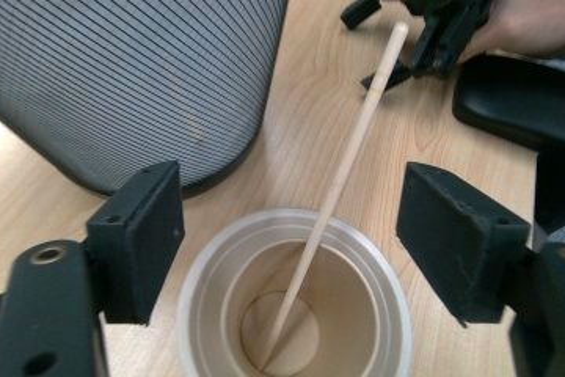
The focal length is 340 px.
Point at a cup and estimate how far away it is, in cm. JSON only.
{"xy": [347, 333], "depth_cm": 20.1}
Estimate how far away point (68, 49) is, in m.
0.125
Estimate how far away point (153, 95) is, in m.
0.160
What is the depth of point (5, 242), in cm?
24.3
